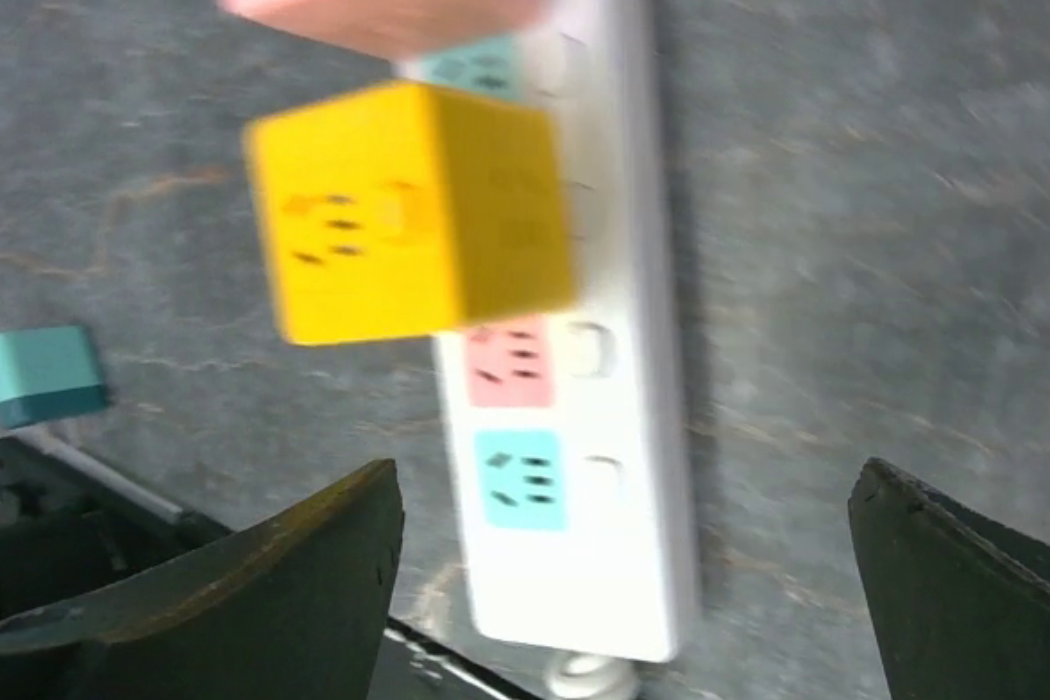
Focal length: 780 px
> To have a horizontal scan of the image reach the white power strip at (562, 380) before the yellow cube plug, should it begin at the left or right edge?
right
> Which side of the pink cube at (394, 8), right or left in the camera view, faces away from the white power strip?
left
